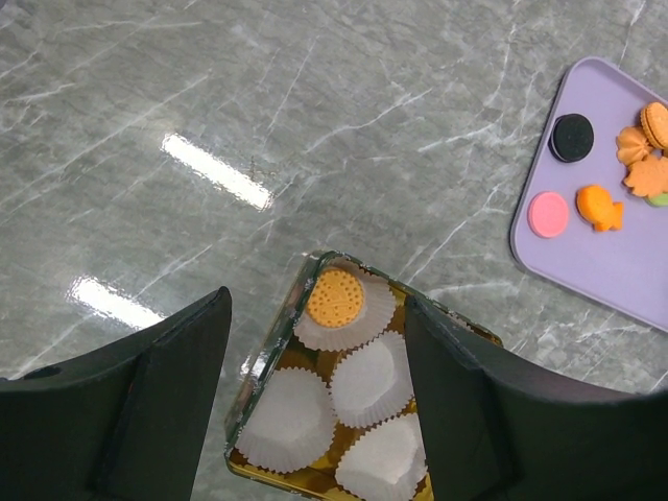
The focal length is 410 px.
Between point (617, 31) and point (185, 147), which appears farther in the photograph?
point (617, 31)

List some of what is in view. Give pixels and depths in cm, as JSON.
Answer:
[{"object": "paper cup", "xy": [372, 381], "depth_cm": 33.0}, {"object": "square tin", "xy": [272, 354], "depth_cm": 29.0}]

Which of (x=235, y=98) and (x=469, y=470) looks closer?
(x=469, y=470)

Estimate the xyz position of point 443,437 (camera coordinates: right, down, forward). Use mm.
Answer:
(27, 45, 100)

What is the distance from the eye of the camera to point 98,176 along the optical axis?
296 mm

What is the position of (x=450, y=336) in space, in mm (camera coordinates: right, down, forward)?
(29, 21, 101)

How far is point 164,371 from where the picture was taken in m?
0.092

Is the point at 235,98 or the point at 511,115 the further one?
the point at 511,115

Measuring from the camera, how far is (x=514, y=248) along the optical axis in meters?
0.384

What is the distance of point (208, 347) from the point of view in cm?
12.5

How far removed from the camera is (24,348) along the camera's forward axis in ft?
0.946

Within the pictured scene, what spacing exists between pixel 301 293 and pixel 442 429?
0.659 feet

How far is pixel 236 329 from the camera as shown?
32.7cm

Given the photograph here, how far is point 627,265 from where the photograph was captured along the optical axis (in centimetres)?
42.8

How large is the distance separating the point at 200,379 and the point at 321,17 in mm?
318

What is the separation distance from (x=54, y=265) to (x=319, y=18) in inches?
11.04

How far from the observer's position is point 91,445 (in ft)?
0.212

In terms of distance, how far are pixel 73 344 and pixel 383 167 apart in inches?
11.00
